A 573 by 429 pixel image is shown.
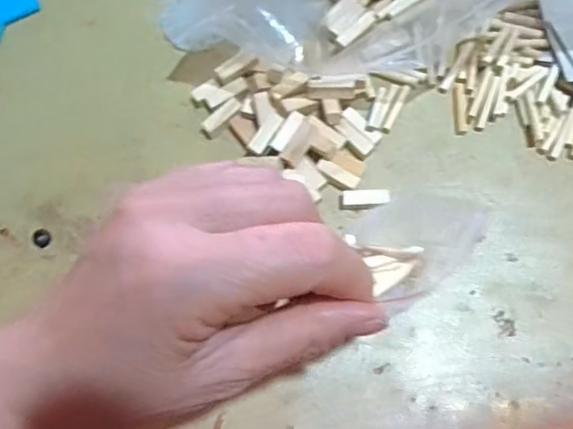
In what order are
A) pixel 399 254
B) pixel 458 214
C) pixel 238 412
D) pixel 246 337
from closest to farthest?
1. pixel 246 337
2. pixel 399 254
3. pixel 238 412
4. pixel 458 214

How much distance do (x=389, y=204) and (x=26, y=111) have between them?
0.704ft

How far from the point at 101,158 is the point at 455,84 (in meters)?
0.207

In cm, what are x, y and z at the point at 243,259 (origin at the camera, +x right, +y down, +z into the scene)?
(-1.2, 1.3, 16.2)

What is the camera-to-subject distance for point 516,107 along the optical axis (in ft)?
1.057

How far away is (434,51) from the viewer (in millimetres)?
336

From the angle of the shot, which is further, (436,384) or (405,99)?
(405,99)

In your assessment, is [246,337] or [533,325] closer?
[246,337]

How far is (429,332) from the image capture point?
28.9 centimetres

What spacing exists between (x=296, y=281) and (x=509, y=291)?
178 millimetres

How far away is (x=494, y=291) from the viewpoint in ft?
0.975

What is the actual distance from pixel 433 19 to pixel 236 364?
250mm

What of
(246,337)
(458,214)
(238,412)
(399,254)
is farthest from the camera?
(458,214)

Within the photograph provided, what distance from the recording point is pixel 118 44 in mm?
351

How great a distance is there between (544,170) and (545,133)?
0.068 ft

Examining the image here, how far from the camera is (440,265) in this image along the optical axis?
0.302 meters

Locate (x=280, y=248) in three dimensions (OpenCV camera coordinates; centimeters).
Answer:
(-0.2, 1.0, 16.5)

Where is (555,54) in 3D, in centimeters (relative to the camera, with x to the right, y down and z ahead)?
(15.4, -9.1, 32.5)

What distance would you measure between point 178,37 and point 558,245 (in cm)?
24.9

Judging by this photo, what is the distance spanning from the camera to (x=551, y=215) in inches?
12.18

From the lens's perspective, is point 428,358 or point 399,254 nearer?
point 399,254

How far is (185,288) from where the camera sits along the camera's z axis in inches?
6.19

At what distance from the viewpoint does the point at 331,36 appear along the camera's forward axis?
1.105 feet
